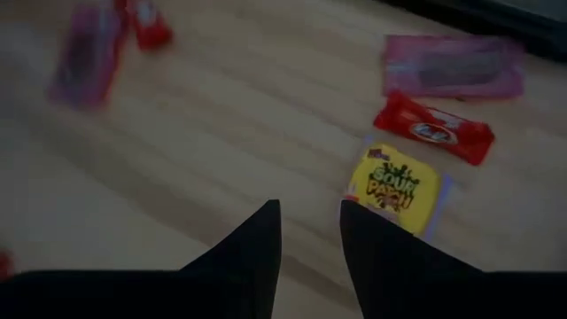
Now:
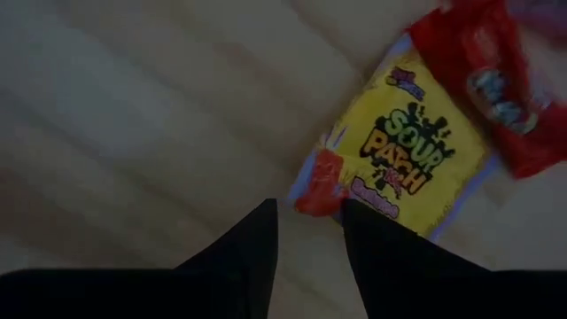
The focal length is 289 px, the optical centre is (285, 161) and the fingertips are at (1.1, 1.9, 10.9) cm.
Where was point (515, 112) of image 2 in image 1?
[443, 135]
